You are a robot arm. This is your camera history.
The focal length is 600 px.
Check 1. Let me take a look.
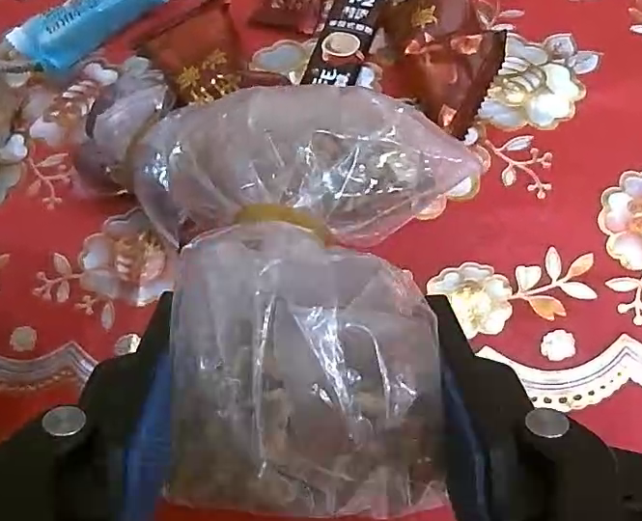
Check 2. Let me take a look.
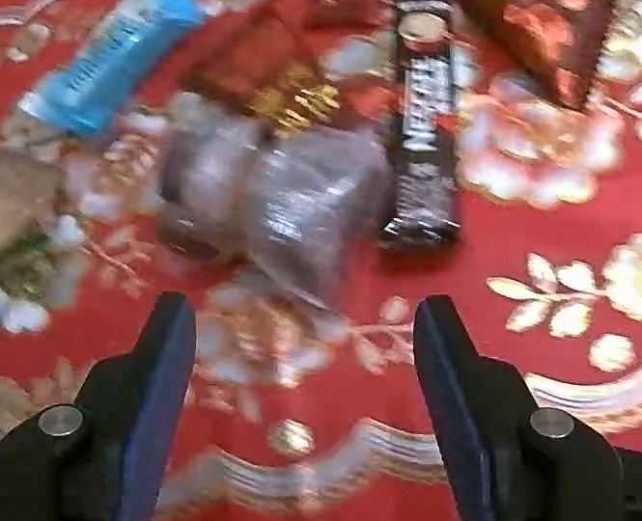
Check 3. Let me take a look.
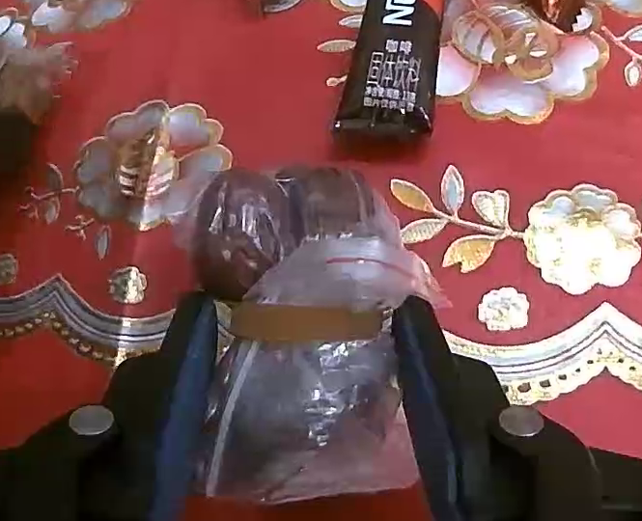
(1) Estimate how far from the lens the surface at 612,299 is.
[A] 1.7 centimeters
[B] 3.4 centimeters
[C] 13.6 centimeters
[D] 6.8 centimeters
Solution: [C]
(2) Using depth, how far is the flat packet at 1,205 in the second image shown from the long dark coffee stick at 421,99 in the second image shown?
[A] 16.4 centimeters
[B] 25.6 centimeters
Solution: [A]
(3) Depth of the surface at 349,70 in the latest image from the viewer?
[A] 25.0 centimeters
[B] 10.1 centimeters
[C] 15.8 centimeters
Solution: [C]
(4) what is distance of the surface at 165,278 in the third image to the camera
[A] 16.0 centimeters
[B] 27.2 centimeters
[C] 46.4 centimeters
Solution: [A]
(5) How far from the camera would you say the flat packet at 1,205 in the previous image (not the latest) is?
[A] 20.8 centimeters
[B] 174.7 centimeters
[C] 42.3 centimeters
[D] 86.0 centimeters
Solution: [A]
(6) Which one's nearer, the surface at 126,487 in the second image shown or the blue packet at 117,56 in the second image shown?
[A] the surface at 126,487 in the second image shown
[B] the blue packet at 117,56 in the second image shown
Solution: [A]
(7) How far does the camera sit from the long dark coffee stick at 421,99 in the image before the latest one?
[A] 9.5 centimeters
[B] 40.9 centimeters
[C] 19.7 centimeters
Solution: [C]
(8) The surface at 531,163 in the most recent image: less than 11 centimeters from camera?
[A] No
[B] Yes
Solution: [A]
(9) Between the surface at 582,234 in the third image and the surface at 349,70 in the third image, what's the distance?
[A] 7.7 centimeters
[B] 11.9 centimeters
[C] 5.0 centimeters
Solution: [A]
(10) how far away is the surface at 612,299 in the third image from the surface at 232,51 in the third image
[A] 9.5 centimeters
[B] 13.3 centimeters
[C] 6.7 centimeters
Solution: [B]
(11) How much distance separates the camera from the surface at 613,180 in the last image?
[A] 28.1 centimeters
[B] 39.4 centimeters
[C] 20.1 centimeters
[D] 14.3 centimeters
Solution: [D]
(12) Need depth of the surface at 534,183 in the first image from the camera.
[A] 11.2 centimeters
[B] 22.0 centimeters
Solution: [B]
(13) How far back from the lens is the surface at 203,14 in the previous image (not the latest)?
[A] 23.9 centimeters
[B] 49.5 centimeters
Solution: [A]
